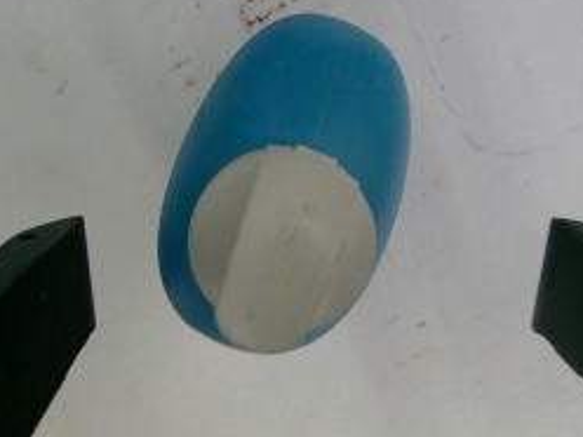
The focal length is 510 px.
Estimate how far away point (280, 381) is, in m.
0.290
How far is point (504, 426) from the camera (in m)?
0.297
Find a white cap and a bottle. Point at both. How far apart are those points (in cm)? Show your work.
White cap: at (285, 250), depth ≈ 8.1 cm
Bottle: at (285, 179), depth ≈ 8.4 cm
Gap in the image plane ≈ 1.1 cm
Depth gap = 8.4 − 8.1 = 0.3 cm
Distance = √(gap in the image plane² + depth gap²) = √(1.1² + 0.3²) = 1.1 cm
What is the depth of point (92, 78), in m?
0.265
